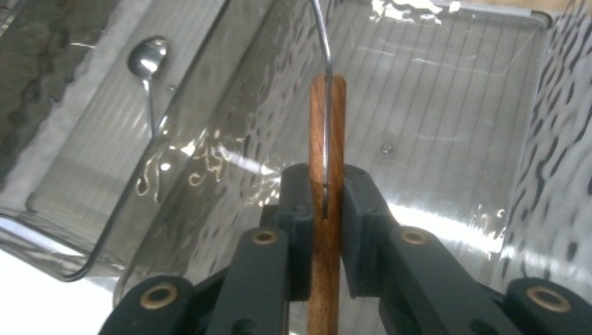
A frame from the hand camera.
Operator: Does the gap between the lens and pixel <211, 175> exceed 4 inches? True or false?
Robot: true
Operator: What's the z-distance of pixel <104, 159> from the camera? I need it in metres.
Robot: 0.237 metres
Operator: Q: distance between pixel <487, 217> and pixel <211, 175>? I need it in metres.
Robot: 0.154 metres
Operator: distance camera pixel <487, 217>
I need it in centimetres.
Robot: 17.1 centimetres
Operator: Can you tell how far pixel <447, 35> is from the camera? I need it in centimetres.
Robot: 21.7 centimetres
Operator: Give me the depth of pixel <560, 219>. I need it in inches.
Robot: 4.8 inches
